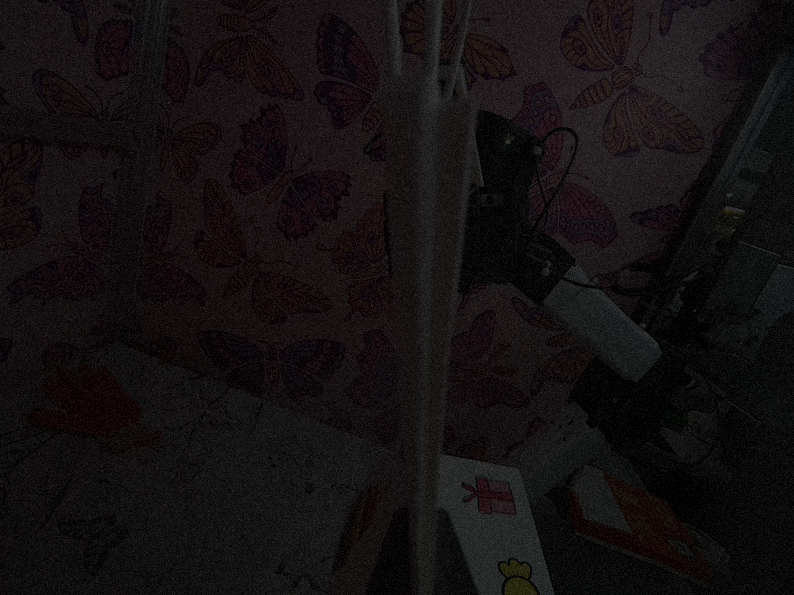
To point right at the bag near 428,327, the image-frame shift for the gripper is up.
